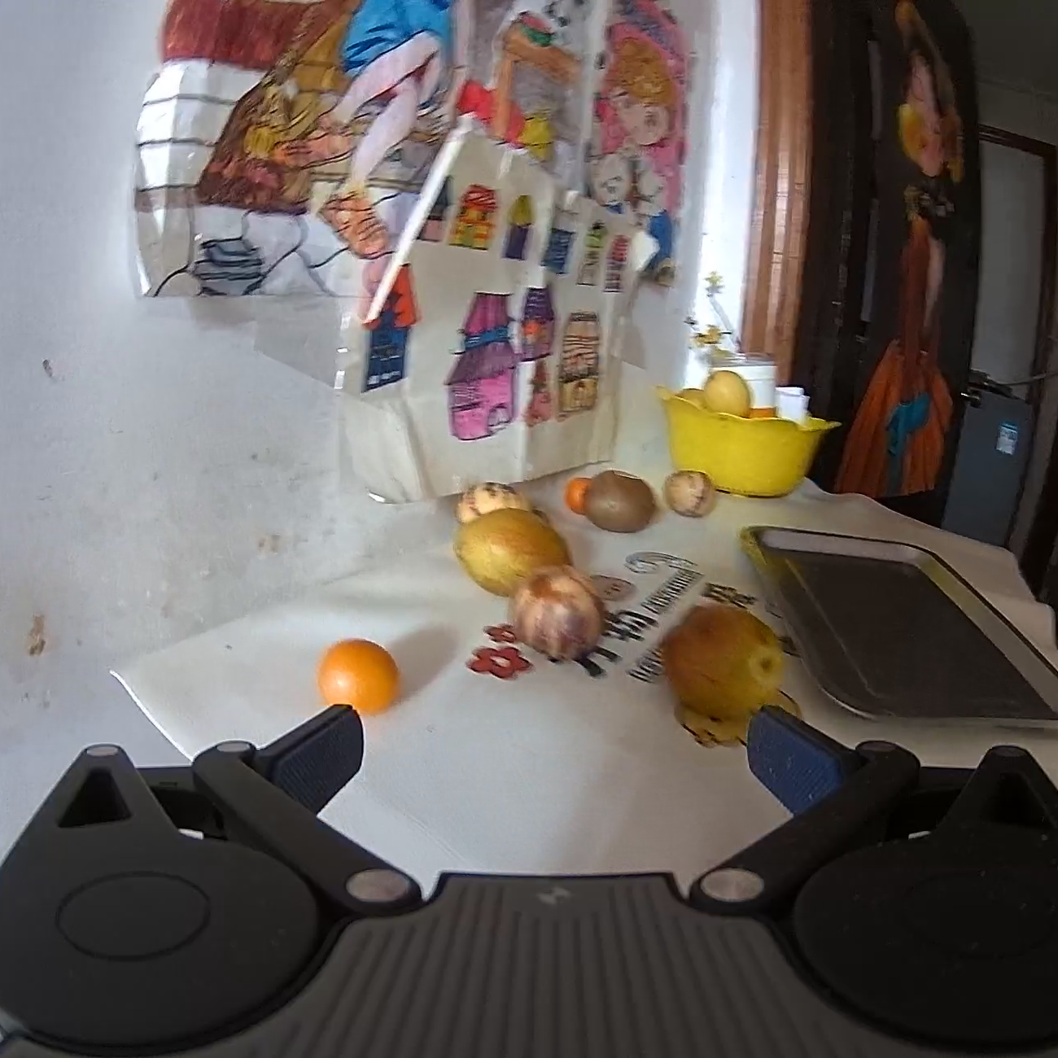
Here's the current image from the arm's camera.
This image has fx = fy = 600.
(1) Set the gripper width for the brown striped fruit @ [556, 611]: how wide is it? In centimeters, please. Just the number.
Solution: 4.8
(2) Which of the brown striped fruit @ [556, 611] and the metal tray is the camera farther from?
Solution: metal tray
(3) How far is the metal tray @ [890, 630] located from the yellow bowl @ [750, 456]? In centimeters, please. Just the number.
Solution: 29.0
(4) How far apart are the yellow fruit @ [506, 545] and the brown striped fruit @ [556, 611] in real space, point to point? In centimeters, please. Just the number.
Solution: 6.6
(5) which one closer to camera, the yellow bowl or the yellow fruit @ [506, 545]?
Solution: yellow fruit
